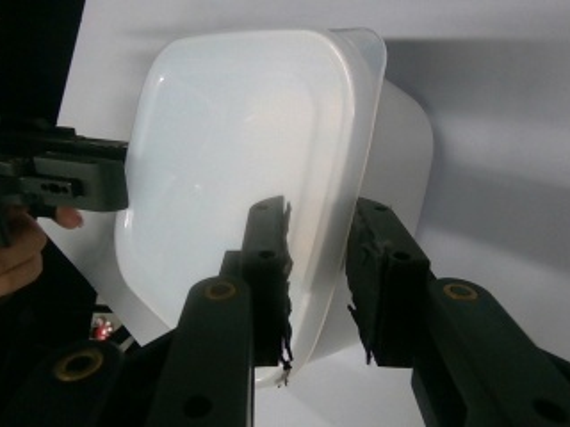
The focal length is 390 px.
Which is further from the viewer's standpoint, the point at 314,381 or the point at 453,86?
the point at 314,381

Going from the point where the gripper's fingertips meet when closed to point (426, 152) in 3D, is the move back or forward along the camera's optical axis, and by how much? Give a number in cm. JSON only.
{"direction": "forward", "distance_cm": 3.4}

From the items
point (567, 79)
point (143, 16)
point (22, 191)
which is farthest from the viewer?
point (143, 16)

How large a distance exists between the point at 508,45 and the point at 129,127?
287 millimetres

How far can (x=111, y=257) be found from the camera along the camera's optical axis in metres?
0.33

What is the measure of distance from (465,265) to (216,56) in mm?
116

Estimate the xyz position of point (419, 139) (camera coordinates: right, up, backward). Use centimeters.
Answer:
(5.0, 2.7, -14.3)

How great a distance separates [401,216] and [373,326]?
2.88 inches

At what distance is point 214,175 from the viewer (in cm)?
13.5

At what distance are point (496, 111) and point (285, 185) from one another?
8.4 centimetres

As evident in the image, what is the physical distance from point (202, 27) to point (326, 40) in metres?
0.20

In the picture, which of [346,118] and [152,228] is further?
[152,228]

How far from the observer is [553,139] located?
12.4 cm

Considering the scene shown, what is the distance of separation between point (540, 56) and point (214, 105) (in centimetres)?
11.1

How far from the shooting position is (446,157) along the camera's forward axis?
0.480 feet

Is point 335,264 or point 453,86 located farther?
point 453,86

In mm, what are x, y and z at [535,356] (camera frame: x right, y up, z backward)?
(35, -20, -54)

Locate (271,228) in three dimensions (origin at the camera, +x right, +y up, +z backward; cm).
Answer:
(-0.3, -0.3, -8.7)

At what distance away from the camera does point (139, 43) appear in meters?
0.33

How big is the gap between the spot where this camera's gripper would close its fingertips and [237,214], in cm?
2.8

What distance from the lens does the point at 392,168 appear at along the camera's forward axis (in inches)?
4.80

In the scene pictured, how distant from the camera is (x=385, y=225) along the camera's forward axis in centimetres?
8.6

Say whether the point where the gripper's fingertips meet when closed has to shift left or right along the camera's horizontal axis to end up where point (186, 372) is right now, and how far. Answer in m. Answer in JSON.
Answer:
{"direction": "left", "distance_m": 0.020}

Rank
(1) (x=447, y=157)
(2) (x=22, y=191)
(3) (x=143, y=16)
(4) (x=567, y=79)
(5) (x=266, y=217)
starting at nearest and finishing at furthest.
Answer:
1. (5) (x=266, y=217)
2. (4) (x=567, y=79)
3. (1) (x=447, y=157)
4. (2) (x=22, y=191)
5. (3) (x=143, y=16)

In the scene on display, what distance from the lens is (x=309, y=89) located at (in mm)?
110

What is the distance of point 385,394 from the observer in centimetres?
15.3

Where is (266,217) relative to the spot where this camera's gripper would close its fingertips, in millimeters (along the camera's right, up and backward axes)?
(-11, 7, 21)
